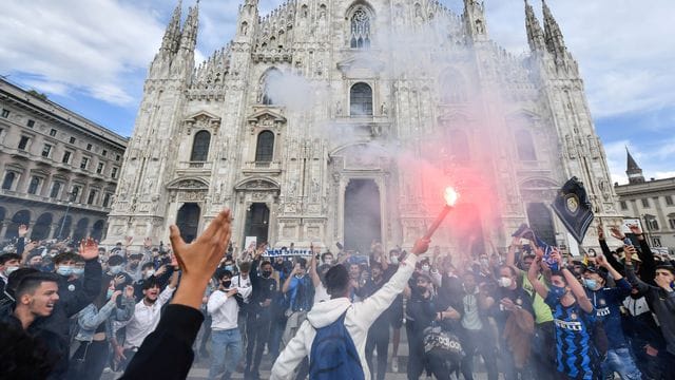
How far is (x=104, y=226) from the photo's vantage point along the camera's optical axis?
30719 mm

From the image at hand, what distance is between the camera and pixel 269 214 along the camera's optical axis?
1697 centimetres

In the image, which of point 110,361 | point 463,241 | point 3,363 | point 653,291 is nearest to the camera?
point 3,363

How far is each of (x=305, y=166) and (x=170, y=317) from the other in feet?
51.8

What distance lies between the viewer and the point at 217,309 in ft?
14.6

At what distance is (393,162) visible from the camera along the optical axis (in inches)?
660

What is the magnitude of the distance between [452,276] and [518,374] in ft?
6.48

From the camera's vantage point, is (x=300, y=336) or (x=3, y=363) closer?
(x=3, y=363)

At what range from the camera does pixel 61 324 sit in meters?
2.68

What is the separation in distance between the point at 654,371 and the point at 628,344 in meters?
0.35

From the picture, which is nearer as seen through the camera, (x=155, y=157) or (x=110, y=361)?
(x=110, y=361)

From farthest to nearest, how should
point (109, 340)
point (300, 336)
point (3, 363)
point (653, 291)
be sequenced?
1. point (109, 340)
2. point (653, 291)
3. point (300, 336)
4. point (3, 363)

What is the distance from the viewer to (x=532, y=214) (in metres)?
16.0

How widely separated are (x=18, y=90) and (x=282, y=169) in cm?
2595

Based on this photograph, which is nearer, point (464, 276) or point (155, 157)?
point (464, 276)

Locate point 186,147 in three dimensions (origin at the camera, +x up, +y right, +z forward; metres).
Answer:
(2.81, -9.96, 18.47)

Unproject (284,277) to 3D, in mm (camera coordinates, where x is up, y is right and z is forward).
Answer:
(-2210, -1353, 7125)

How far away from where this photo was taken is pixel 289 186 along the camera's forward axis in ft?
53.3

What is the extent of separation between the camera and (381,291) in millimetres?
2496

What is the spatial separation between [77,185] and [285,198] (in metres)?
26.1

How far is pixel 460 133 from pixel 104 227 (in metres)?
36.2

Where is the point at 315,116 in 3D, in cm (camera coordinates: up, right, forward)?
(445, -131, 1705)

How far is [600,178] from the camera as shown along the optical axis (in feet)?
50.7
